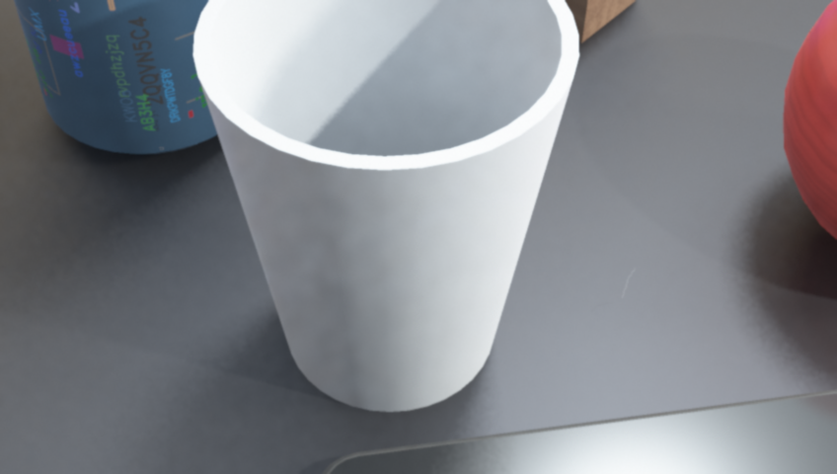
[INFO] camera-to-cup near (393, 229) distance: 20.7 cm.
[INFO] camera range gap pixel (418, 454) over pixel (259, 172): 4.2 cm.
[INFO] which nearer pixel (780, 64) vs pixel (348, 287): Pixel (348, 287).
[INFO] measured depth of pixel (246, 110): 23.7 cm.
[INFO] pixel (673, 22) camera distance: 36.2 cm.
